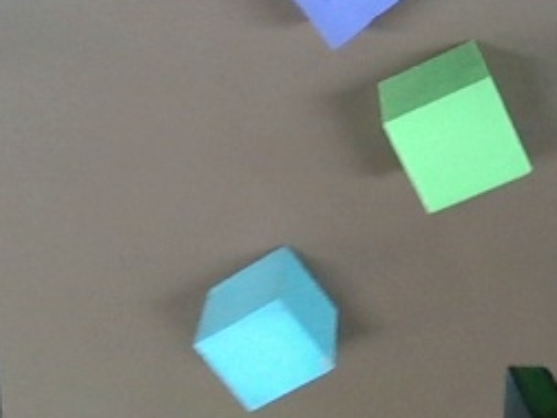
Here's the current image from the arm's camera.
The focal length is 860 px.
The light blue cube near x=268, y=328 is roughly 9cm across.
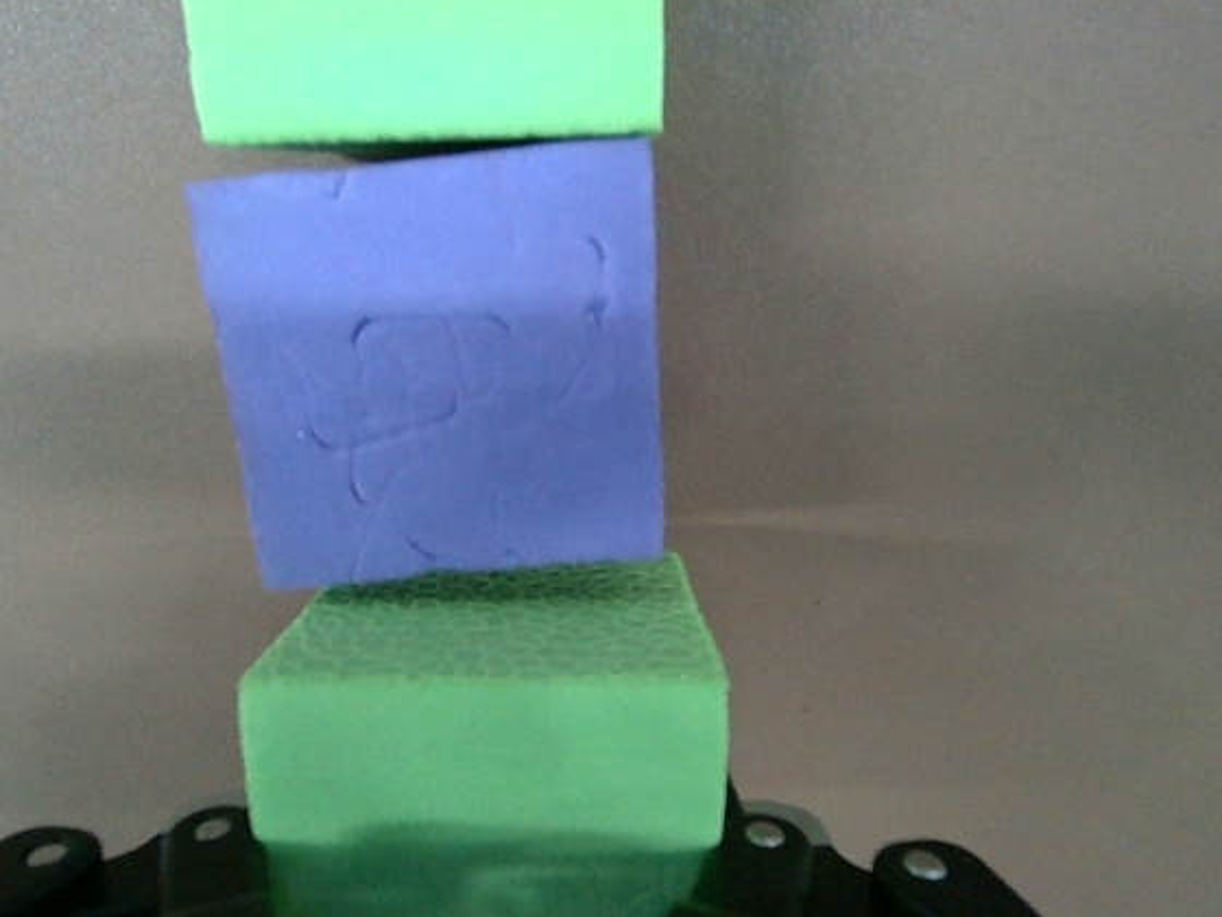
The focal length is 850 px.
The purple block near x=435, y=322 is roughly 6cm across.
